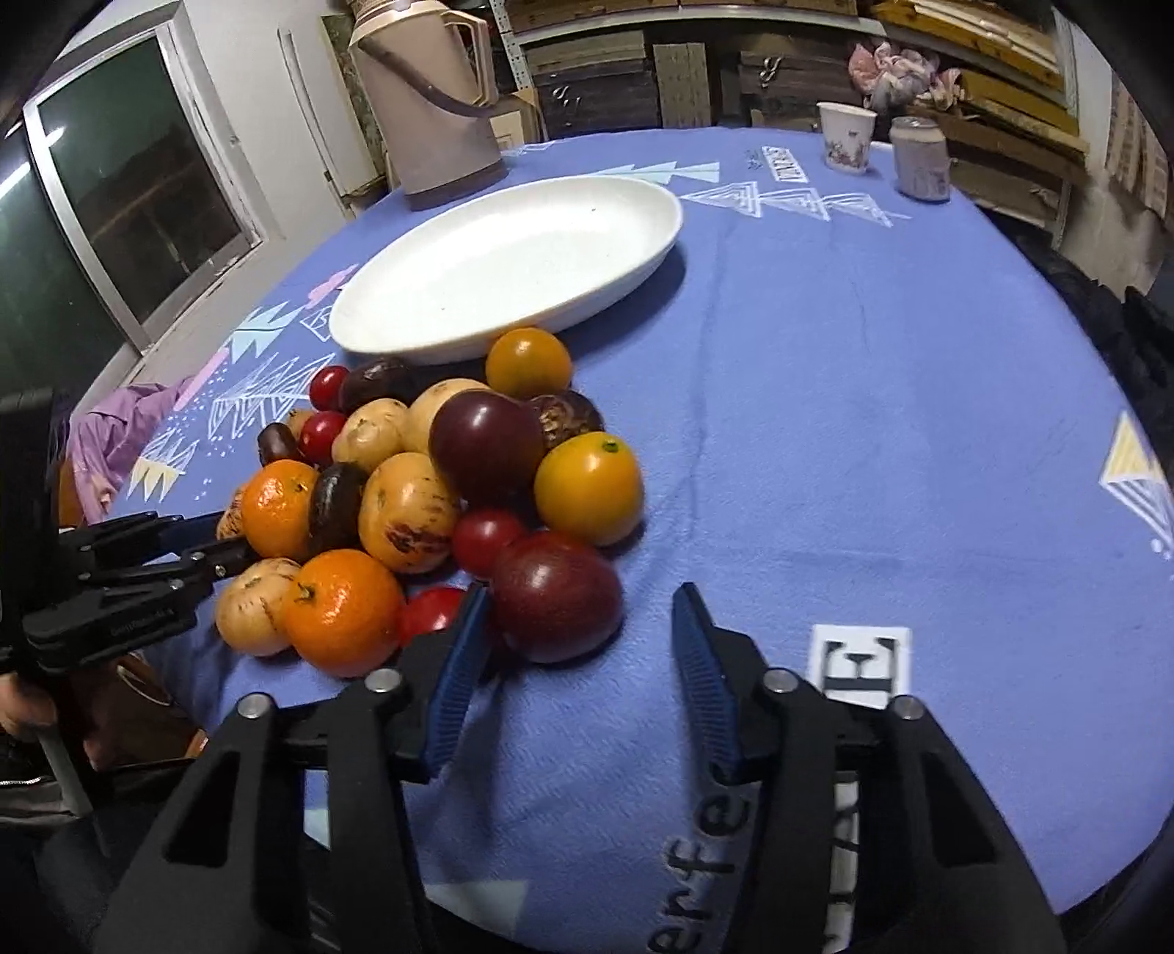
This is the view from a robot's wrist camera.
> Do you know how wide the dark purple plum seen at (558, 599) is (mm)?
About 37 mm, judging by the image.
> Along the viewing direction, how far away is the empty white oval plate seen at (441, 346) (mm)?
204 mm from the camera.
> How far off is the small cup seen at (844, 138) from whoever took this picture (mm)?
It's 333 mm away.
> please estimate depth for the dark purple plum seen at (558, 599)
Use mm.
Approximately 116 mm.
